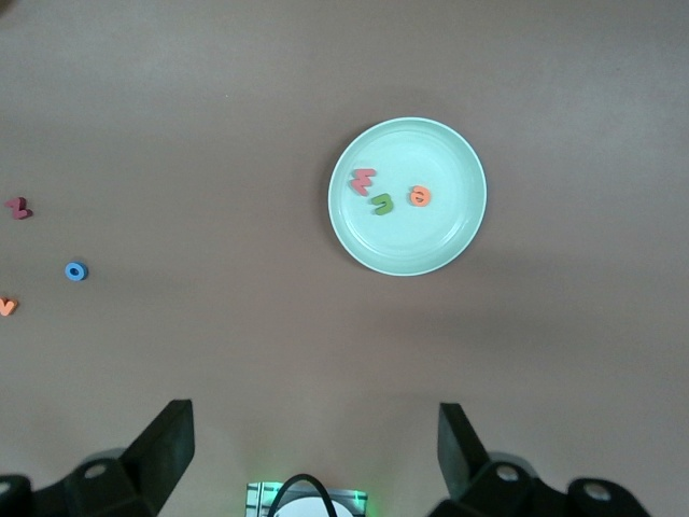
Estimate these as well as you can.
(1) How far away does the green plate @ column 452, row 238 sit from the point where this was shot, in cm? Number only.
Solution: 54.8
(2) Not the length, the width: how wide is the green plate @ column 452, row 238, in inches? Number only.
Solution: 7.8
